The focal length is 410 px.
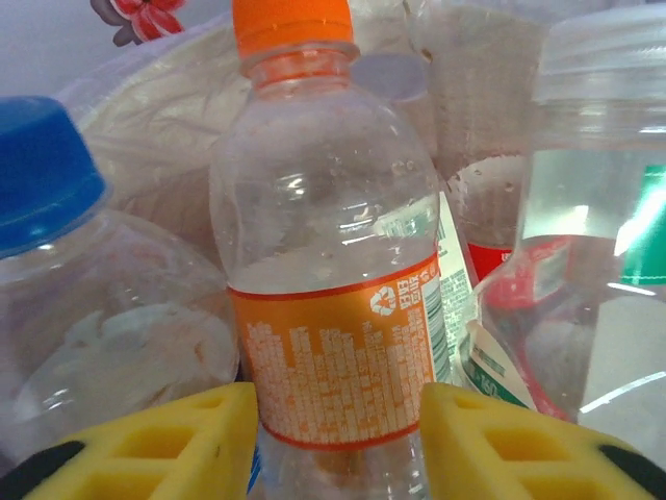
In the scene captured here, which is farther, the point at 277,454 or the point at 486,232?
the point at 486,232

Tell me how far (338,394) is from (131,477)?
0.051 metres

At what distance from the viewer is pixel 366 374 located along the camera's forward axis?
0.099 meters

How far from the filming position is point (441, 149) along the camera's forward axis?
194 mm

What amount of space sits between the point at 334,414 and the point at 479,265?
0.121 metres

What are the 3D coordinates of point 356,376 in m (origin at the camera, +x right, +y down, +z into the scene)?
(0.006, 0.031, 0.099)

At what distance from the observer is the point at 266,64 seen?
10.5 centimetres

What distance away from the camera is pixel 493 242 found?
0.188 meters

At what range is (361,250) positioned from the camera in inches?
3.89

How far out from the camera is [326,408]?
0.100m

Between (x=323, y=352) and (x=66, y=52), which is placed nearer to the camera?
(x=323, y=352)

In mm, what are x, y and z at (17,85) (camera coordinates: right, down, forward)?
(-326, -169, 418)

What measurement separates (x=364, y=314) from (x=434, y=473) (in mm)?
35

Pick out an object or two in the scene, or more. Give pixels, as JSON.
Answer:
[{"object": "blue-capped bottle", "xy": [62, 271]}]

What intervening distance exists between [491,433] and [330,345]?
0.040 meters

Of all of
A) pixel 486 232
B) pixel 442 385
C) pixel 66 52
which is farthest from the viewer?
pixel 66 52

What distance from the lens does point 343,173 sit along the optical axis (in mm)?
101

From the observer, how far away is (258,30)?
0.101m
